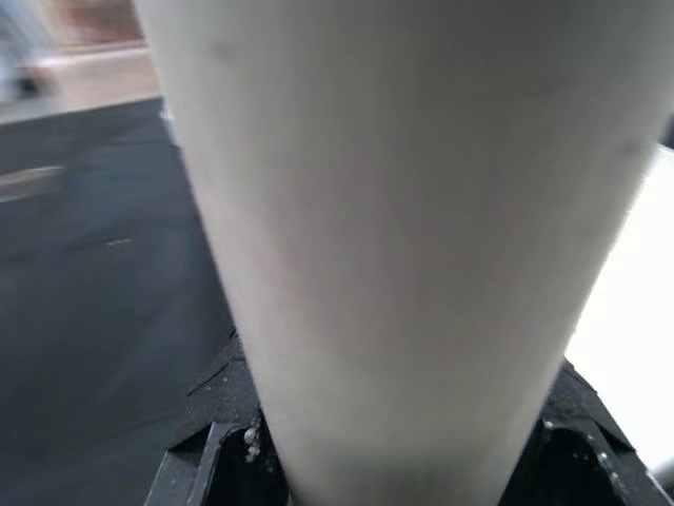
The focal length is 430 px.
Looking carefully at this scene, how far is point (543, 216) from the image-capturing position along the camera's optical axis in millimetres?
42

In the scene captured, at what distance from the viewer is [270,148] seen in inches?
1.63

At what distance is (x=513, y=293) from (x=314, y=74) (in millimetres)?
31

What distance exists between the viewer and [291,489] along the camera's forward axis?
66 millimetres

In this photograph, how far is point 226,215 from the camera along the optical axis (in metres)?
0.049

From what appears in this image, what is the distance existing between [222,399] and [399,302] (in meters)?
0.035

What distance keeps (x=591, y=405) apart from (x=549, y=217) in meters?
0.041

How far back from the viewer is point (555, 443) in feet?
0.201

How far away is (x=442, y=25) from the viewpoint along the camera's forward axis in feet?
0.113

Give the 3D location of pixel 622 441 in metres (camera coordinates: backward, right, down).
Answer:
(-0.061, 0.041, 0.027)

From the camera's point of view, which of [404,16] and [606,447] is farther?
[606,447]

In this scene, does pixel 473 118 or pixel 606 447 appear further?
pixel 606 447

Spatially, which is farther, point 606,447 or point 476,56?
point 606,447

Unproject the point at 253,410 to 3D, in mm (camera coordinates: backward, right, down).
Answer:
(-61, -12, 23)

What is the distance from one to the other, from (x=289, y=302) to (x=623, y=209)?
0.039 meters

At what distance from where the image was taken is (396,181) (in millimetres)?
40

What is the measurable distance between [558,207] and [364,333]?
0.024 meters

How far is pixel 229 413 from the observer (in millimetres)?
62

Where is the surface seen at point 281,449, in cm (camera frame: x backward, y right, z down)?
(-6.2, -0.8, 2.9)

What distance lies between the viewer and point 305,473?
0.062 meters

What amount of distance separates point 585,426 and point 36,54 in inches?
41.22
